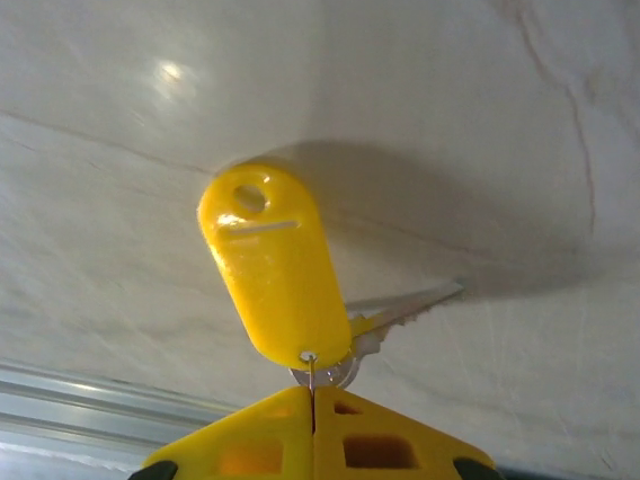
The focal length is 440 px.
| the surface at (59, 247) ↔ the keys at (277, 274) distance | 5 cm |
| distance between the surface at (548, 170) and the surface at (605, 274) | 3 cm |
| camera depth of the keys at (277, 274) | 8 cm |
| depth reading for the surface at (379, 270) | 9 cm |
| the surface at (285, 263) distance from viewpoint | 8 cm |
| sensor-to-surface at (59, 247) distance | 9 cm |
| range the surface at (379, 270) to the surface at (594, 270) | 4 cm |
| the surface at (594, 270) z-depth | 9 cm |
